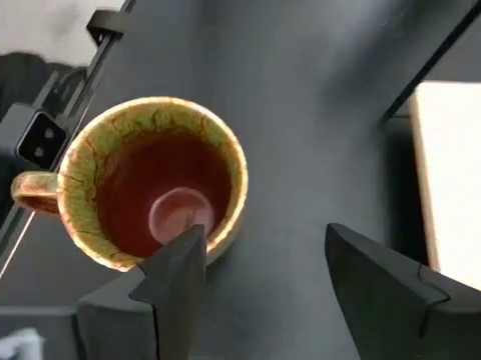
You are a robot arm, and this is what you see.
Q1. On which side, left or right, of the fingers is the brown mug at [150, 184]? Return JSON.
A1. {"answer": "left"}

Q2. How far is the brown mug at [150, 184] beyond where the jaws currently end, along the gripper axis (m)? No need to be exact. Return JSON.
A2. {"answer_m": 0.14}

